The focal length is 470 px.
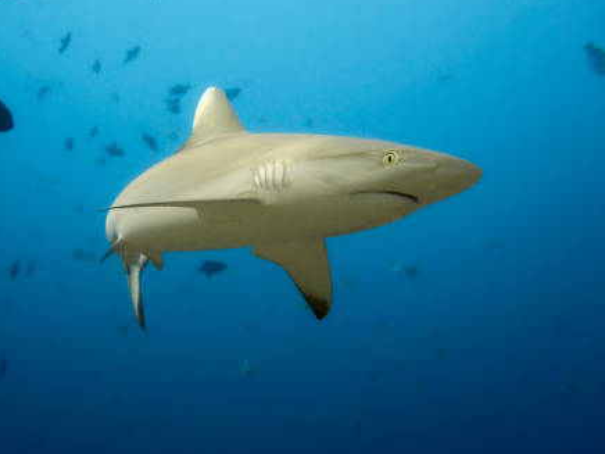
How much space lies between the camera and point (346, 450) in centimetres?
1352

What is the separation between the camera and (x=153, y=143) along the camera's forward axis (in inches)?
350

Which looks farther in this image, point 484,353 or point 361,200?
point 484,353

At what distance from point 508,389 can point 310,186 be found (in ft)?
55.1

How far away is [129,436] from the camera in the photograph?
13.2 m

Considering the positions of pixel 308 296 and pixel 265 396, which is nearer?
pixel 308 296

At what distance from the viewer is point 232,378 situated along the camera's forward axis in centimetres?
1578

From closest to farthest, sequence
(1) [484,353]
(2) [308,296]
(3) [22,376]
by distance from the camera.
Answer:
(2) [308,296] < (3) [22,376] < (1) [484,353]

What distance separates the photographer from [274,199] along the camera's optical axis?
1.78m

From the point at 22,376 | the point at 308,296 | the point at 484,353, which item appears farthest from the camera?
the point at 484,353

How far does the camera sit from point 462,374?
16619 millimetres

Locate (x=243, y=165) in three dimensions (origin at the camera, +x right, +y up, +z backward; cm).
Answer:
(-24, 25, -190)

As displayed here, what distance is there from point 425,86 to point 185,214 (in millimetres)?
26555

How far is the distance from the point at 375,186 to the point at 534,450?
15618mm

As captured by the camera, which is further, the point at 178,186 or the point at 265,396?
the point at 265,396

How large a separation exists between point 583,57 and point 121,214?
25450 millimetres

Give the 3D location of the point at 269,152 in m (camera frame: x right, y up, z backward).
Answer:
(-0.13, 0.30, -1.87)

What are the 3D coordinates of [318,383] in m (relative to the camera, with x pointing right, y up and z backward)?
(0.48, -5.06, -15.65)

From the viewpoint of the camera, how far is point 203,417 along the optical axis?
14.5 meters

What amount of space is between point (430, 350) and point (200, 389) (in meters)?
8.08

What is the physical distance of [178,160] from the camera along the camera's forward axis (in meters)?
2.46

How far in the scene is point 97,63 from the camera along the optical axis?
1059 cm

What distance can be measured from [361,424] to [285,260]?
1293 cm
